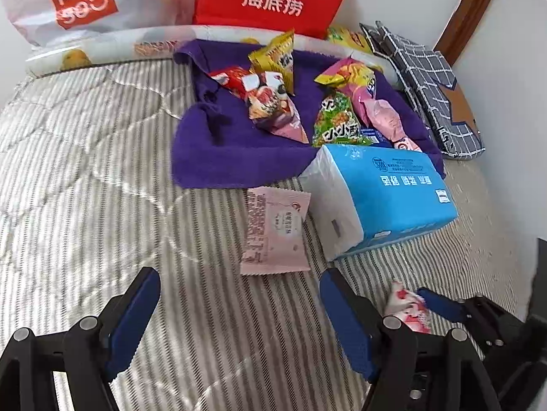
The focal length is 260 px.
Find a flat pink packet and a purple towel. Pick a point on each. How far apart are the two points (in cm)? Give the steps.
Flat pink packet: at (274, 231), depth ≈ 19.6 cm
Purple towel: at (202, 151), depth ≈ 19.8 cm
Gap across the image ≈ 8.3 cm
Depth gap = 19.8 - 19.6 = 0.2 cm
Distance = √(gap across the image² + depth gap²) = √(8.3² + 0.2²) = 8.3 cm
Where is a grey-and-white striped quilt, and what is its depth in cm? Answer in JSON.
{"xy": [77, 172], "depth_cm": 20.7}
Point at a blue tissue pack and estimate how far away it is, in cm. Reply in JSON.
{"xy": [382, 197], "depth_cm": 17.9}
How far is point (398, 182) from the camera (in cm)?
19.2
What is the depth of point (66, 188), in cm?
19.7
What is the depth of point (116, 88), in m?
0.272
